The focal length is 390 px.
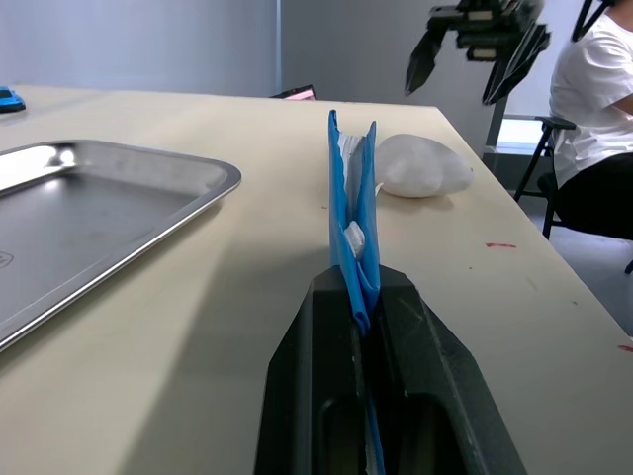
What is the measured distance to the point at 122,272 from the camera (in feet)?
0.726

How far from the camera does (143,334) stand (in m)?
0.179

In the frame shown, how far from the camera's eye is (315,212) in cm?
29.5

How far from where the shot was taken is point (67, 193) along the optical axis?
0.322 meters

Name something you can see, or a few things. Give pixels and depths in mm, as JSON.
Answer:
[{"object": "white shirt", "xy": [599, 90], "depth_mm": 1041}]

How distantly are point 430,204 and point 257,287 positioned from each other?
17.5cm

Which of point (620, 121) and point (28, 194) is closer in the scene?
point (28, 194)

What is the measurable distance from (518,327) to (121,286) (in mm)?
208

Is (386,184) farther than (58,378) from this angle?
Yes

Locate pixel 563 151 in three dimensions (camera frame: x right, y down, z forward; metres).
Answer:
(0.751, -0.254, 1.156)

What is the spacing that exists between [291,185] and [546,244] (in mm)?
202

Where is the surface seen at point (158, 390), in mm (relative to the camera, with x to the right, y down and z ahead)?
(-62, 61, 153)

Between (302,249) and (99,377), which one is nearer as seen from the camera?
(99,377)

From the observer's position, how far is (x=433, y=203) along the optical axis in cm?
32.1

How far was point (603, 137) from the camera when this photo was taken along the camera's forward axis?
3.556 ft

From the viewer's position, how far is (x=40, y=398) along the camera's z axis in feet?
0.489

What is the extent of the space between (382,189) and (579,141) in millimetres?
1087

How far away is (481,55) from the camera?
1.184 ft
